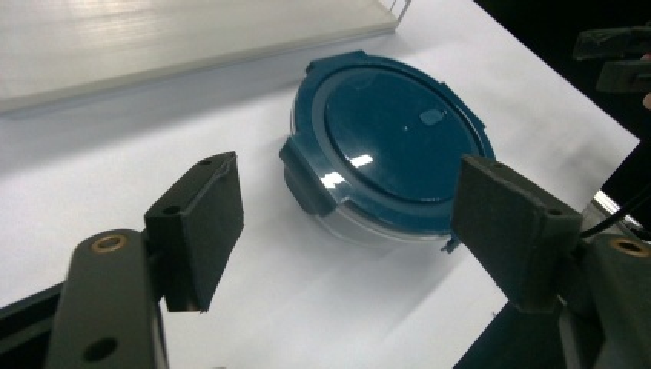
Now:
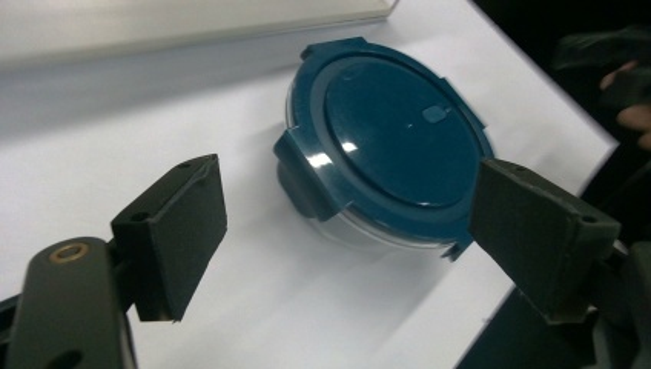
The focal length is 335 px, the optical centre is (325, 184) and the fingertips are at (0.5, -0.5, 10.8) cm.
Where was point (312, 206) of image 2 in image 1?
[313, 203]
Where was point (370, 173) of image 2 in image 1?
[367, 173]
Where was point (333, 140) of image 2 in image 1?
[333, 144]
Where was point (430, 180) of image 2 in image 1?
[426, 178]
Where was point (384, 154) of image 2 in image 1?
[381, 155]
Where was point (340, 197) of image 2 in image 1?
[337, 194]
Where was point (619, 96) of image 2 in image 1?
[610, 84]
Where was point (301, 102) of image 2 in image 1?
[303, 112]
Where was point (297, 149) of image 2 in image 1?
[298, 153]
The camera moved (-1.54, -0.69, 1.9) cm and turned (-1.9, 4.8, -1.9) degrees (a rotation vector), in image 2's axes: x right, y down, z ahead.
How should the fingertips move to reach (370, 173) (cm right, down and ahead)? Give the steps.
Same point in image 1: (367, 173)
Lens distortion: small
Without the rotation = (367, 173) rotated by (1.9, -4.8, 1.9) degrees = (339, 163)
Parallax in x = 339 - 370 = -31 px
Pixels from centre = 339 - 325 = 14 px
Depth = (focal length · move right - pixels from centre · move ahead) / parallax = (335 · (-1.54) - 14 · 1.9) / (-31) = (-515.9 - 26.6) / (-31) = -542.5 / (-31) = 17.5 cm
Right of the camera = (x - centre x) · depth / focal length = (370 - 325) · 17.5 / 335 = 2.4 cm
Down from the camera = (y - centre y) · depth / focal length = (173 - 184) · 17.5 / 335 = -0.6 cm
From the fingertips = (right, down, depth) - fingertips = (2.4, -0.6, 17.5) - (0.5, -0.5, 10.8) = (1.9, -0.1, 6.7) cm
If I closed now, would that point be between the fingertips? no
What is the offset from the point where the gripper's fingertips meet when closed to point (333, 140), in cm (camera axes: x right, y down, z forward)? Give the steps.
Same point in image 1: (333, 144)
Lens distortion: small
Without the rotation = (333, 144) rotated by (1.9, -4.8, 1.9) degrees = (306, 132)
Parallax in x = 306 - 333 = -27 px
Pixels from centre = 306 - 325 = -19 px
Depth = (focal length · move right - pixels from centre · move ahead) / parallax = (335 · (-1.54) - (-19) · 1.9) / (-27) = (-515.9 - (-36.1)) / (-27) = -479.8 / (-27) = 17.8 cm
Right of the camera = (x - centre x) · depth / focal length = (333 - 325) · 17.8 / 335 = 0.4 cm
Down from the camera = (y - centre y) · depth / focal length = (140 - 184) · 17.8 / 335 = -2.3 cm
From the fingertips = (right, down, depth) - fingertips = (0.4, -2.3, 17.8) - (0.5, -0.5, 10.8) = (-0.1, -1.8, 7.0) cm
If I closed now, would that point be between the fingertips? no
